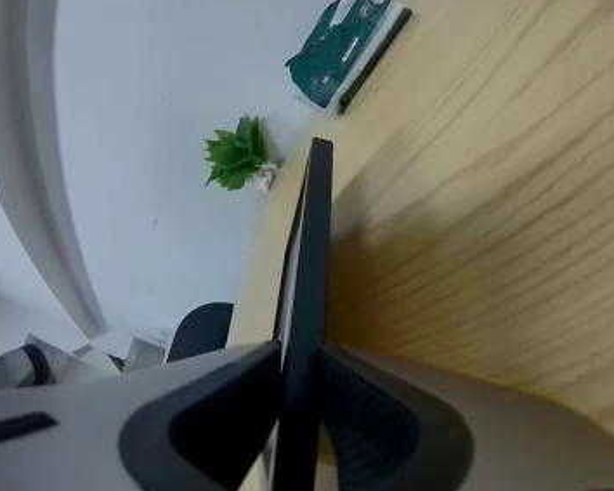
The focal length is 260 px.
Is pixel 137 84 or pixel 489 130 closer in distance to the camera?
pixel 489 130

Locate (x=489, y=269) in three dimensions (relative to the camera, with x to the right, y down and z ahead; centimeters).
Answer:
(7.8, 1.2, 10.0)

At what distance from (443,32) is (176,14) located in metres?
0.448

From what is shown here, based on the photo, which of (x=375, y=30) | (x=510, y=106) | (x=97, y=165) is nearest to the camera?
(x=510, y=106)

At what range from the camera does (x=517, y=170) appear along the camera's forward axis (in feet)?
0.319

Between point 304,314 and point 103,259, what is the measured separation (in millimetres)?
1362

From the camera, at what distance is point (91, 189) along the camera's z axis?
0.700 metres

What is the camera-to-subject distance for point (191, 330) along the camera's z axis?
88.7 centimetres

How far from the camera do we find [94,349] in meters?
2.291

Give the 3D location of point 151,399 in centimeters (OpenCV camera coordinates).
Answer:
(-4.1, 4.2, 5.9)

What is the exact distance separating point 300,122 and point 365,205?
0.378 meters

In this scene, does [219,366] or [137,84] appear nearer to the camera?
[219,366]

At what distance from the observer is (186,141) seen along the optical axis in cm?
55.4

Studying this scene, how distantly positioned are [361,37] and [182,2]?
336 mm

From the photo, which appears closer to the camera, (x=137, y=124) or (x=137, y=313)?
(x=137, y=124)

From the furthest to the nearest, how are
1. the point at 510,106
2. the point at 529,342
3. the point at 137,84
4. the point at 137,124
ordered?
the point at 137,124, the point at 137,84, the point at 510,106, the point at 529,342

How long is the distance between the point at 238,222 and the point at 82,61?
592mm

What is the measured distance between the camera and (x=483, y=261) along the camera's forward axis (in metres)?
0.104

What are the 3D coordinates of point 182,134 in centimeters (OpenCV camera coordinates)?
(-29.0, -25.4, 53.7)

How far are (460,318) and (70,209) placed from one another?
119.9cm

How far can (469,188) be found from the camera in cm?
12.1

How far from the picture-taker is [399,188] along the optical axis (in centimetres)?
17.5

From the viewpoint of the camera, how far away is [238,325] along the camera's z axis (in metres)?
0.429
